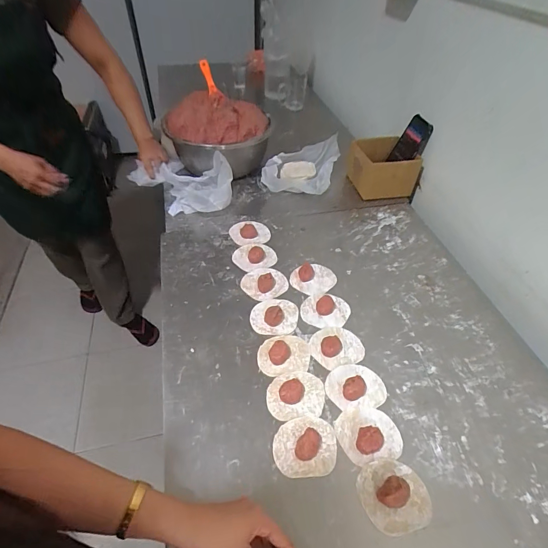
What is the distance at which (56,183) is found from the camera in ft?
2.900

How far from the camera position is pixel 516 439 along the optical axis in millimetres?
497

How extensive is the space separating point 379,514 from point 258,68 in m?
1.294

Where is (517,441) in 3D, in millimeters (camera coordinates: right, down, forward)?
(340, 233, 494)

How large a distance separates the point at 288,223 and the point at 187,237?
0.230 metres

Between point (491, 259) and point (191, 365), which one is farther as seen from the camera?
point (491, 259)

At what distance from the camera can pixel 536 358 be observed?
582 mm

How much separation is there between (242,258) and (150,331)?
0.975 meters

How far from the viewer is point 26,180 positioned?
0.869 meters

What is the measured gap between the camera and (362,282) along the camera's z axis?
69.9 cm

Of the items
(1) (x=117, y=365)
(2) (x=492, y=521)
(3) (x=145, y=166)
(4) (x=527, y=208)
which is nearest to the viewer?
(2) (x=492, y=521)

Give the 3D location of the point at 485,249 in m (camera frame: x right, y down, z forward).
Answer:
(0.410, -0.048, 0.689)

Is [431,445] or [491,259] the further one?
[491,259]

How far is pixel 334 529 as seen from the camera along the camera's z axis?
42.2 cm

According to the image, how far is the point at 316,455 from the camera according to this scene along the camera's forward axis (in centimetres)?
47.4

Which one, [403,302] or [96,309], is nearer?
[403,302]

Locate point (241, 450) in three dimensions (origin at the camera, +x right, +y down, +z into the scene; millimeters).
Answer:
(-45, 240, 484)

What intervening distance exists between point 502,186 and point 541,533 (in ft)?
1.804

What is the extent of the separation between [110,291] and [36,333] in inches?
15.74

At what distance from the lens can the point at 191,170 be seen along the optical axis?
3.057 ft

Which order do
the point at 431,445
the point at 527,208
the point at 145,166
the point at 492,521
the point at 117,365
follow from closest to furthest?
the point at 492,521
the point at 431,445
the point at 527,208
the point at 145,166
the point at 117,365

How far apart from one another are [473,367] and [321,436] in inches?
10.93

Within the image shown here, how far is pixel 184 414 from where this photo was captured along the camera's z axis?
1.696ft
